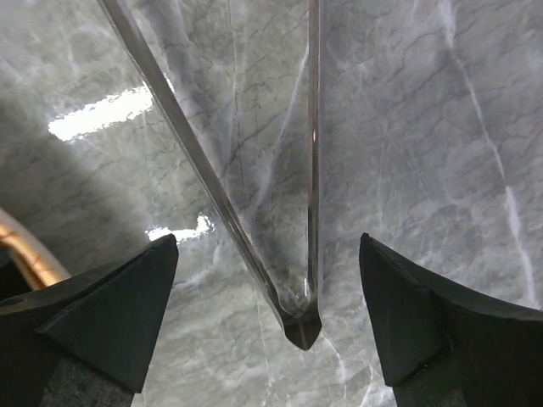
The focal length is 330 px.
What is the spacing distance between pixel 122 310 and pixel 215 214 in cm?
7.4

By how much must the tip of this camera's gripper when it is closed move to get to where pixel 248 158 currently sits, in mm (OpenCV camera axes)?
(-9, -39, 8)

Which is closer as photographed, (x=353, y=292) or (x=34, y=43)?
(x=34, y=43)

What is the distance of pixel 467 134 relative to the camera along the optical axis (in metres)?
0.16

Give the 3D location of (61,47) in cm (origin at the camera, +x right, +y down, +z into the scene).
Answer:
(-8.8, -6.3, 13.5)

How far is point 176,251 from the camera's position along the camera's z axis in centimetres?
15.1

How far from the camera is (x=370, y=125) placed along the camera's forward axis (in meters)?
0.15

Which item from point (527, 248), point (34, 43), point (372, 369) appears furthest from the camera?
point (372, 369)

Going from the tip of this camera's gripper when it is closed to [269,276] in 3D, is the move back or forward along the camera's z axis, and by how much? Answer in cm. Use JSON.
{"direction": "forward", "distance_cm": 3.2}

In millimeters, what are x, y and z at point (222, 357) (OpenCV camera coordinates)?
(-33, 94, 200)

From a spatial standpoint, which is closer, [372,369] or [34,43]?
[34,43]

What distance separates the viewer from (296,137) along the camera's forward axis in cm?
15.5

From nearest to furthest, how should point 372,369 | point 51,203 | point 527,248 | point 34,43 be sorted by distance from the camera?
point 34,43, point 51,203, point 527,248, point 372,369

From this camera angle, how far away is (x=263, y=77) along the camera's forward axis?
0.474ft

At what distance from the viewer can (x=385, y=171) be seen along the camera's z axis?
0.538 ft

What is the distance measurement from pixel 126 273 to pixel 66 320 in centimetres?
2.8

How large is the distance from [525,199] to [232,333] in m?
0.18

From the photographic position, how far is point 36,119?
144mm

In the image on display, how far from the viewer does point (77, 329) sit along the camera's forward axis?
0.254ft

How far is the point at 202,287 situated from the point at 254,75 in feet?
0.37

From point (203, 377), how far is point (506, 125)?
219mm

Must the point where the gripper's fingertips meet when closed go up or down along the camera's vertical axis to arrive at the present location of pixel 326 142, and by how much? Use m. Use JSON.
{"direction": "up", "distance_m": 0.046}

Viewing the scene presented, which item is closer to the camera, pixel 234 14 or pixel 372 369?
pixel 234 14

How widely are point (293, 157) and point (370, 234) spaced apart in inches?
2.32

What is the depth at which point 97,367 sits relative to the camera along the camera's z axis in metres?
0.09

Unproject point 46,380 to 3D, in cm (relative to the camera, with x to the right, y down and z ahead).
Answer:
(-4.8, 3.7, 6.9)

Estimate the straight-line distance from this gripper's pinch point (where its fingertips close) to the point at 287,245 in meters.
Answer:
0.03
